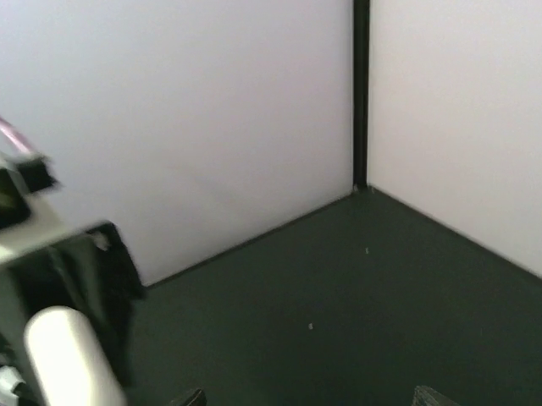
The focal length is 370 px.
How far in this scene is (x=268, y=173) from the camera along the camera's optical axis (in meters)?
0.895

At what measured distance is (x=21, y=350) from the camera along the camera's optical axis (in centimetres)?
18.6

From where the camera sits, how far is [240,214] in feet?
2.962

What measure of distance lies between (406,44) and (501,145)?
289 mm

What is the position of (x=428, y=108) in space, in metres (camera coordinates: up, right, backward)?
(0.202, 0.338, -0.758)

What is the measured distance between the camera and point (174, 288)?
0.758 metres

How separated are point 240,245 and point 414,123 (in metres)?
0.486

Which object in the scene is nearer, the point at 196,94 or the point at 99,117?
the point at 99,117

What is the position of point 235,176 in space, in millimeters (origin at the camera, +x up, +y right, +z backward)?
(61, -78, -850)

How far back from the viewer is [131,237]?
78.1cm

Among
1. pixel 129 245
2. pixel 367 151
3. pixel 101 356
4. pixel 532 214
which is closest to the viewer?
pixel 101 356

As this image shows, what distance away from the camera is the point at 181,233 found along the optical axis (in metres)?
0.841

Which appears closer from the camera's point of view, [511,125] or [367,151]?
[511,125]

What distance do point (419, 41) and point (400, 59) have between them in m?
0.063

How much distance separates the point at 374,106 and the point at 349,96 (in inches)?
2.74

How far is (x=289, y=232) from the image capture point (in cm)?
87.2

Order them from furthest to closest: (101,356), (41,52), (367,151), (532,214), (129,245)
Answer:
1. (367,151)
2. (129,245)
3. (532,214)
4. (41,52)
5. (101,356)

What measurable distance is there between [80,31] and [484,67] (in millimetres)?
675

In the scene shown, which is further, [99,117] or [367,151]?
[367,151]

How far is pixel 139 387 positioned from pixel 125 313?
0.414 metres

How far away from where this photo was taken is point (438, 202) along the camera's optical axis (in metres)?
0.830

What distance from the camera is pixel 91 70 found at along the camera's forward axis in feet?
2.045

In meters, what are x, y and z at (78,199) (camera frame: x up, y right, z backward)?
(0.007, -0.351, -0.697)
